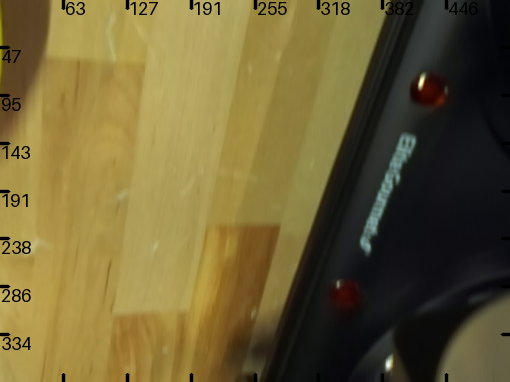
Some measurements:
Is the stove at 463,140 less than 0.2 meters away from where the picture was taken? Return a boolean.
False
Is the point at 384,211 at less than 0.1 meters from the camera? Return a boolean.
False
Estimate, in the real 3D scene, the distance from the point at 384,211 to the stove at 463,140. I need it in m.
0.040 meters
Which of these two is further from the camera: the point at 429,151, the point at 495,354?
The point at 429,151
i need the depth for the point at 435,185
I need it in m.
0.261 meters
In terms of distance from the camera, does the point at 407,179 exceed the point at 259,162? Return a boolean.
False
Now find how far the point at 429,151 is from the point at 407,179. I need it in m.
0.013 meters
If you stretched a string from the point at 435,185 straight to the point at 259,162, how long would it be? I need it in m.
0.085 meters
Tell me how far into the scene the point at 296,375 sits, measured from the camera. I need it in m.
0.321 meters
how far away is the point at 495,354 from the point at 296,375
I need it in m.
0.258 meters
